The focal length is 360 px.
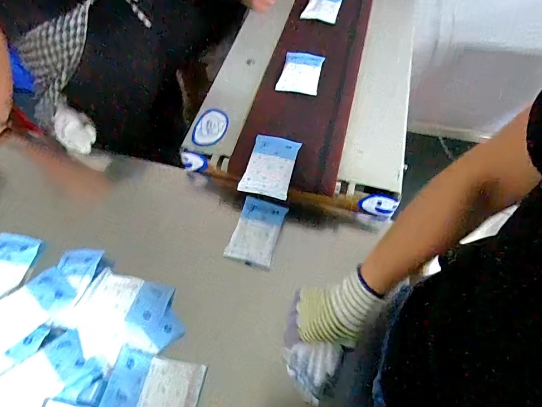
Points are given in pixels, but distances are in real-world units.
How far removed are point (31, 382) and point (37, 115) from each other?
61.2 cm

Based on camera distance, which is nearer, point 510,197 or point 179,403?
point 510,197

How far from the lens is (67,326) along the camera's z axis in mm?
587

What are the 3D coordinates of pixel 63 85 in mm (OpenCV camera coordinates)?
(-446, -255, 772)

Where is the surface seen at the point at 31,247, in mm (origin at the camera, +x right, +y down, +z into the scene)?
(-455, 83, 682)

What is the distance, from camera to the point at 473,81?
1.670 ft

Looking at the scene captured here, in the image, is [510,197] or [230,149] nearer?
[510,197]

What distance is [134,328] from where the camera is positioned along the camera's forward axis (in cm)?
58.7

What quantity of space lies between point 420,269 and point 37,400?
0.562m

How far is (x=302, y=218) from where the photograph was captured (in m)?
0.773

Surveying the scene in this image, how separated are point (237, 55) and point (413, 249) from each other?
66.4 centimetres

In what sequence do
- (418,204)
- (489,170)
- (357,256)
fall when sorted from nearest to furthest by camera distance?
(489,170) → (418,204) → (357,256)

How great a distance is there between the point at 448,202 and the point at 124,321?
20.16 inches

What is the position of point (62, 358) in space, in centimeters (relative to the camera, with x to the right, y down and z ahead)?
(-32.3, 24.0, 55.7)

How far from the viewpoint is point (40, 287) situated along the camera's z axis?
2.033 ft

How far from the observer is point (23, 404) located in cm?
51.2

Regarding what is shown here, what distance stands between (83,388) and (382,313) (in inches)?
17.78

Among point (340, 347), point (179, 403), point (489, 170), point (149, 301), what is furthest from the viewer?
point (149, 301)

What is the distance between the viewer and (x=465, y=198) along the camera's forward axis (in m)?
0.385

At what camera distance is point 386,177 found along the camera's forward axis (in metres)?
0.645

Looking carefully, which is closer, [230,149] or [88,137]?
[230,149]

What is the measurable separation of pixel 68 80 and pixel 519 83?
0.836 metres

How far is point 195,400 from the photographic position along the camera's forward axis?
0.526m
